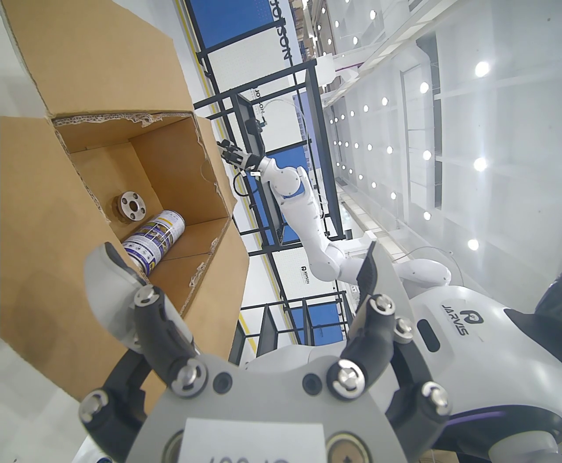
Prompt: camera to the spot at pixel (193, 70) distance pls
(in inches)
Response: Its depth is about 96.5 inches.

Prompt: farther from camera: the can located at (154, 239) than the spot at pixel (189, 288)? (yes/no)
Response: Yes

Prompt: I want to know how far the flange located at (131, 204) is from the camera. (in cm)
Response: It's roughly 38.2 centimeters from the lens.

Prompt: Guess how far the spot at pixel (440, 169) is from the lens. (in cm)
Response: Its depth is about 412.9 centimeters.

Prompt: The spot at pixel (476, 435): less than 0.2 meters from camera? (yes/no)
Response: No

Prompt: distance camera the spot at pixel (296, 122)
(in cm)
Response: I'd say 283.8 centimeters.

